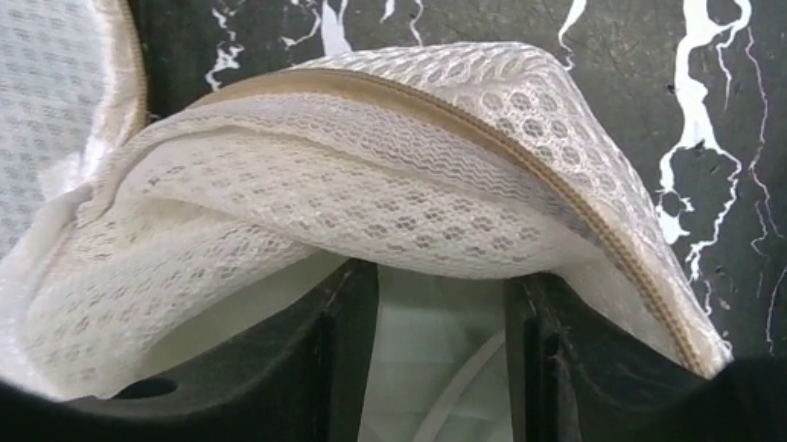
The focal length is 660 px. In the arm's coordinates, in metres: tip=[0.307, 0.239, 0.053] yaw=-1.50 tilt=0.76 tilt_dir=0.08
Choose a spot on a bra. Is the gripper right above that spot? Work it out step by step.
Bra: at (440, 429)
Where the gripper would land: (444, 235)
Error right in the image ≈ -0.001 m
Error up in the image ≈ -0.053 m
Image right, in the arm's axes = (cos(yaw), sin(yaw)) = (cos(-1.50), sin(-1.50)) = (0.071, -0.997)
Image up, in the arm's axes = (-sin(yaw), cos(yaw)) = (0.997, 0.071)
Move = error right × image right + error up × image up = -0.001 × (0.071, -0.997) + (-0.053) × (0.997, 0.071) = (-0.053, -0.003) m
Target = tip + move = (0.307, 0.239) + (-0.053, -0.003) = (0.254, 0.236) m
Length of the move = √((-0.053)² + (-0.003)²) = 0.053 m
Lined up (within 0.02 m)? 0.053 ≥ 0.02, so no
